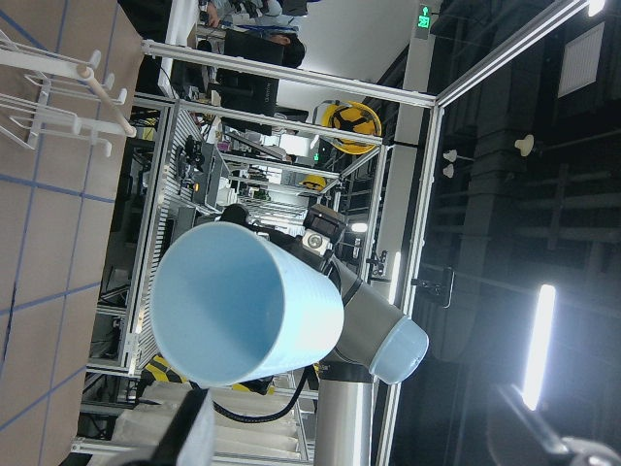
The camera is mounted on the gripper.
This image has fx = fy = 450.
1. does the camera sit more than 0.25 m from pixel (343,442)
yep
